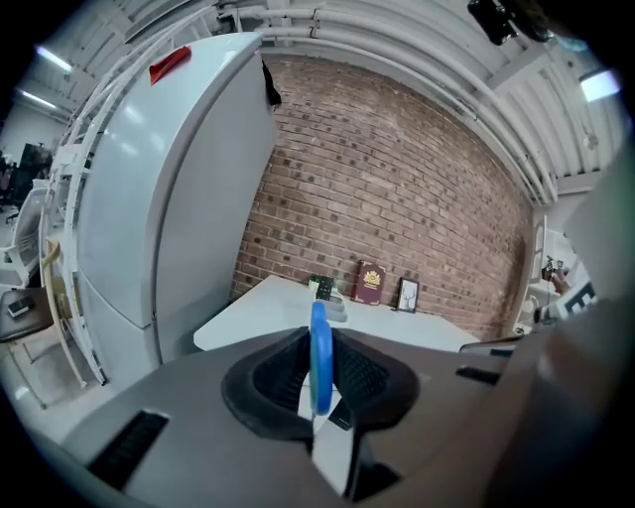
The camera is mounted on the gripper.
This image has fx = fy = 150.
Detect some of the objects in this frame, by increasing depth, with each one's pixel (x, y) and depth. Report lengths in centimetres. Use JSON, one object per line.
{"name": "dark red book", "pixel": [369, 283], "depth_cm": 78.1}
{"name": "black picture frame", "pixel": [403, 305], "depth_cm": 81.9}

